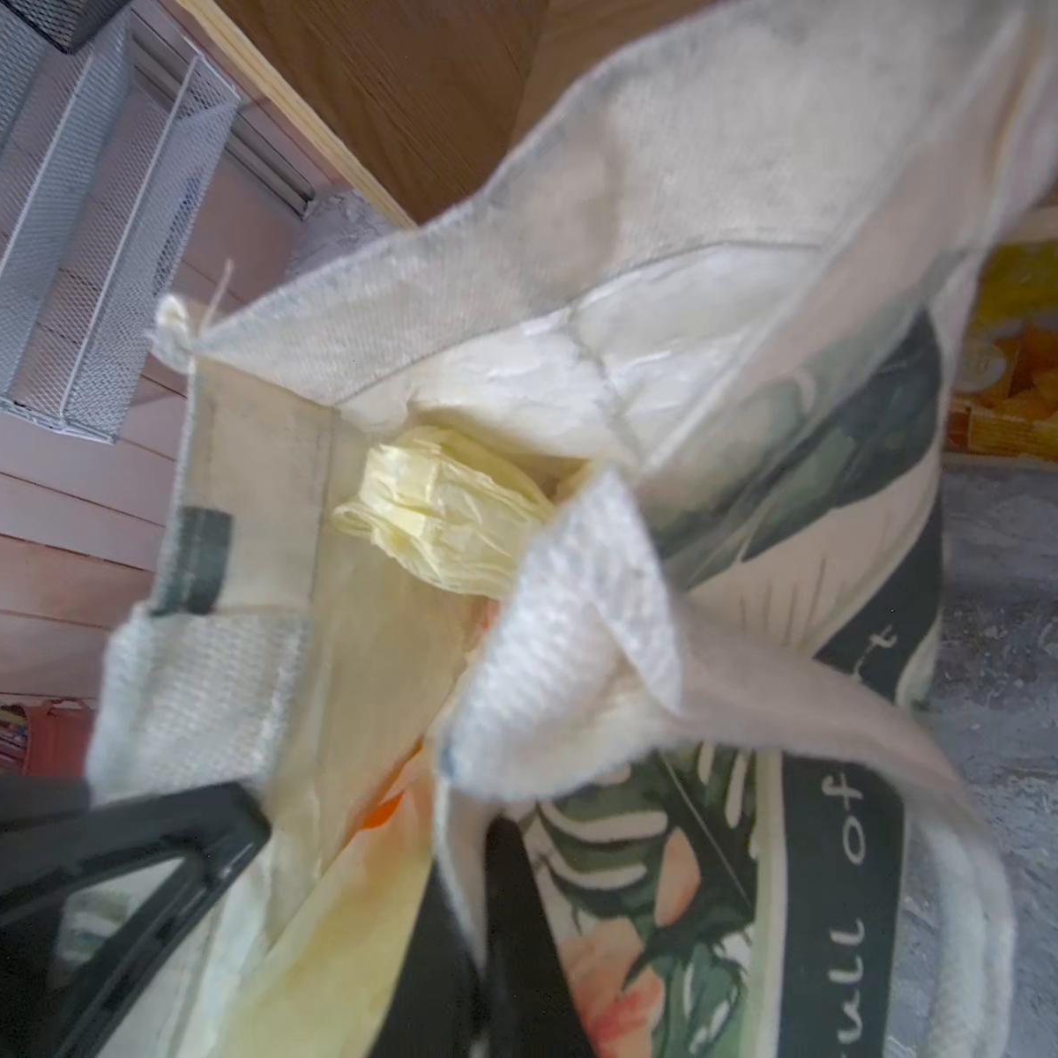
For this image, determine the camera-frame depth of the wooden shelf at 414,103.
20.8cm.
